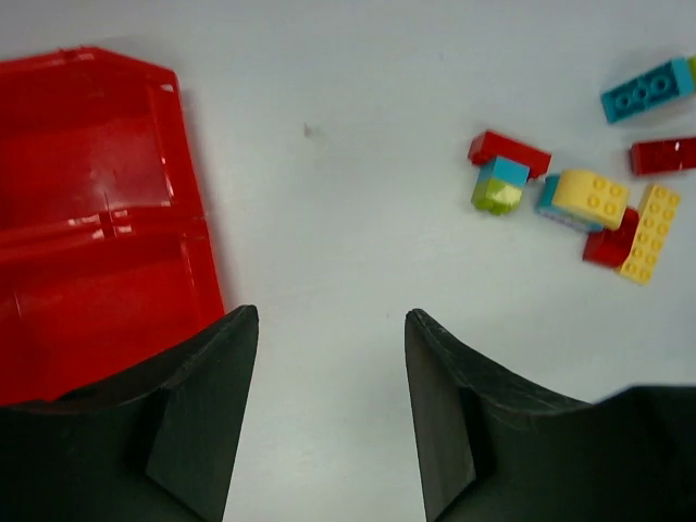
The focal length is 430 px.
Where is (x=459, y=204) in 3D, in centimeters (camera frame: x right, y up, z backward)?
(10.6, 5.7, -38.9)

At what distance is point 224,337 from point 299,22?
35.0 cm

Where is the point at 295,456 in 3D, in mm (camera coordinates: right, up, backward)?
(-42, -166, -372)

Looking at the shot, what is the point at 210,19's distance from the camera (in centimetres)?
36.2

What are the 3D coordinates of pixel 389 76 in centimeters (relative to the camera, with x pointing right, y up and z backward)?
(4.2, 17.2, -38.1)

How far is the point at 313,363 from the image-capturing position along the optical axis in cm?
37.4

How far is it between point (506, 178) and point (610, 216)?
8.9 centimetres

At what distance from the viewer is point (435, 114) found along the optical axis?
1.268 feet

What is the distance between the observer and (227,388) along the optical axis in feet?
0.373

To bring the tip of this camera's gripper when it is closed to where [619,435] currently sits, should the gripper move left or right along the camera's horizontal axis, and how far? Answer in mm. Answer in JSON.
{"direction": "right", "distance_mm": 31}

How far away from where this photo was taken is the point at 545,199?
1.225 feet

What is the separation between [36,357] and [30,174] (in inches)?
5.87

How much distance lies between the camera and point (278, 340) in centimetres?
37.0

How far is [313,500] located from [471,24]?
1.497 feet

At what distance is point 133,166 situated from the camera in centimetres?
35.2

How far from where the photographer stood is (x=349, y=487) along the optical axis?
378 millimetres

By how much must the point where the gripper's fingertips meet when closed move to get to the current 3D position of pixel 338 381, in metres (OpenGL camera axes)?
(0.001, -0.083, -0.227)

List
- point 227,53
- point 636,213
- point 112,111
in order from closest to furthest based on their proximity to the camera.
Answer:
point 112,111
point 227,53
point 636,213

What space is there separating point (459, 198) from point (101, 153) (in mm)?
311

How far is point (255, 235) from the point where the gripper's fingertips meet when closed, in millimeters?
234

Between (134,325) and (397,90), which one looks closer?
(134,325)

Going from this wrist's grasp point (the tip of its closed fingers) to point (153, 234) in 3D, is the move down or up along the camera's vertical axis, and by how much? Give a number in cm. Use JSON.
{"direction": "up", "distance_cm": 4.0}

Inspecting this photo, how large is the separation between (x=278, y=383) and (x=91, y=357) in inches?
6.13

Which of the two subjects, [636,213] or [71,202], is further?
[636,213]

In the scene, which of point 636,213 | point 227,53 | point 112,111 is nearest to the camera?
point 112,111

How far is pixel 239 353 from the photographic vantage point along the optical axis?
0.127 m
